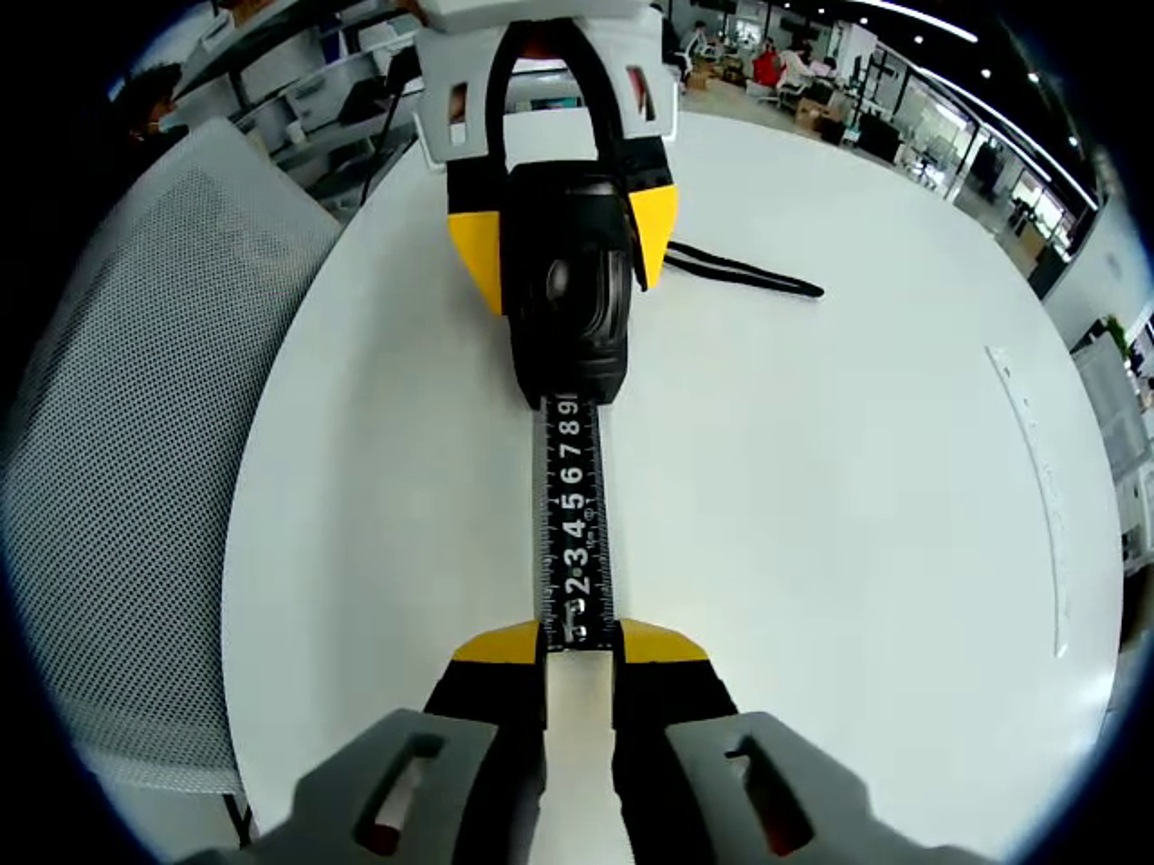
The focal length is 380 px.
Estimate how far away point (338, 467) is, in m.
0.15
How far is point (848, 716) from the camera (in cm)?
10.0
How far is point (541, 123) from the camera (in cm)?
33.8
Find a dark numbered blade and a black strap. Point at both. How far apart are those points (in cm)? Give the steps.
Dark numbered blade: pixel (574, 532), depth ≈ 12.8 cm
Black strap: pixel (718, 269), depth ≈ 19.7 cm
Difference across the image ≈ 15.7 cm
Depth difference = 19.7 - 12.8 = 6.9 cm
Straight-line distance = sqrt(difference across the image^2 + depth difference^2) = sqrt(15.7^2 + 6.9^2) = 17.1 cm
